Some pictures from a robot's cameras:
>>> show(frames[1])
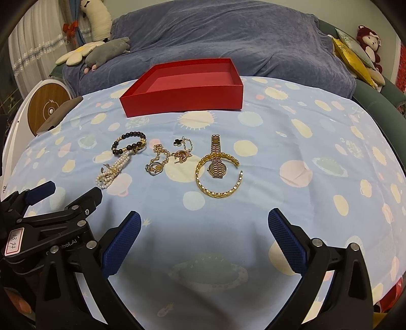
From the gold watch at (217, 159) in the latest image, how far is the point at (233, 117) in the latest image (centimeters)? 10.5
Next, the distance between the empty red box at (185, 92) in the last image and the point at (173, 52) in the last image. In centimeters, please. 75.6
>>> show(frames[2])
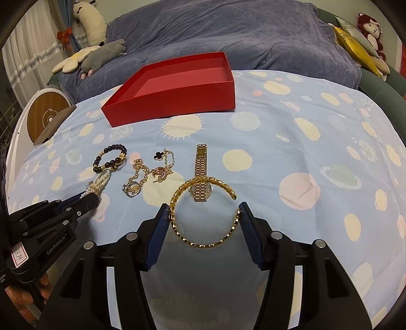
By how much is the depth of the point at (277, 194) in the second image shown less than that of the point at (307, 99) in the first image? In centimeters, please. 16.8
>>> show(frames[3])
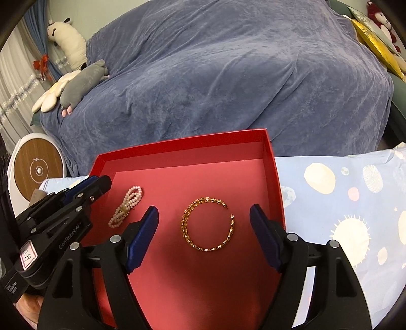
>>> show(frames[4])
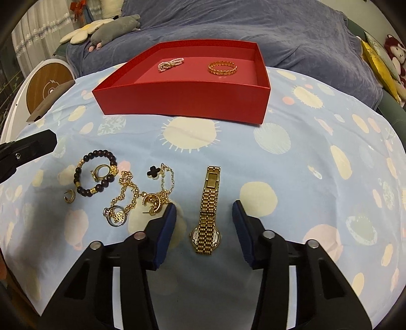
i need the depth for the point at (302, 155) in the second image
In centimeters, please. 16.5
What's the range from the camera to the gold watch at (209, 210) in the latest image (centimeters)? 12.1
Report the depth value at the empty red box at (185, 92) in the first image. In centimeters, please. 24.7
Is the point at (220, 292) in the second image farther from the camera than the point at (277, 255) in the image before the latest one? Yes
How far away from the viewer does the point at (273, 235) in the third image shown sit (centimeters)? 7.5
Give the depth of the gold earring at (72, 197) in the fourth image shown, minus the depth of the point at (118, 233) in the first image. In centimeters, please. 5.4
